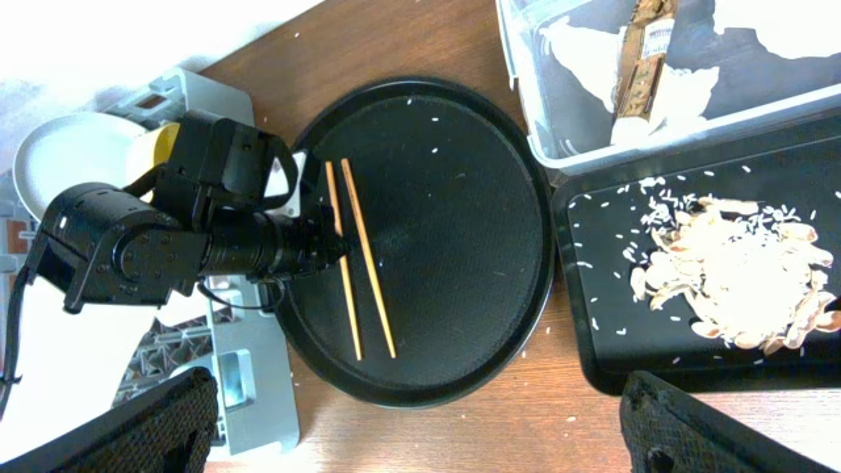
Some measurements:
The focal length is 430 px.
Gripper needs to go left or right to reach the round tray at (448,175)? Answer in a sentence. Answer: In the photo, the round tray at (448,175) is found to the right of the gripper.
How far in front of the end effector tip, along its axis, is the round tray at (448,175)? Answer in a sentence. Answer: Only counting the approach direction, the round tray at (448,175) is forward of the fingertip plane by 0.374m.
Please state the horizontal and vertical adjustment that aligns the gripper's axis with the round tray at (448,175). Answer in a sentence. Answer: To center the round tray at (448,175) on the tool axis, the gripper moves 0.032m to the right and 0.061m down.
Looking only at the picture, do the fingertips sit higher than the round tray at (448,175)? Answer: No.
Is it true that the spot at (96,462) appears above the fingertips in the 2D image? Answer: No.
